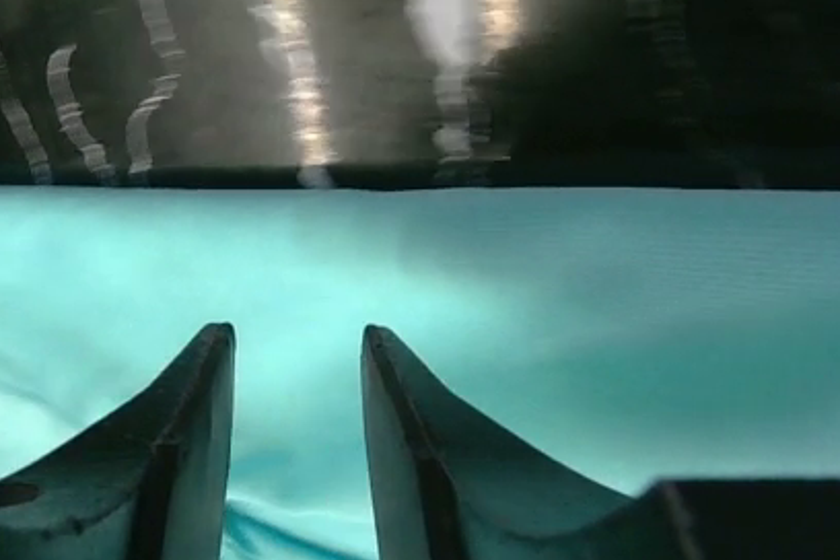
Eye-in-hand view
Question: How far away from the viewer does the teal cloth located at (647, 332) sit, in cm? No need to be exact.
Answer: 14 cm

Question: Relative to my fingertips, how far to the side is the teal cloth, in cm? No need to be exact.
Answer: right by 6 cm

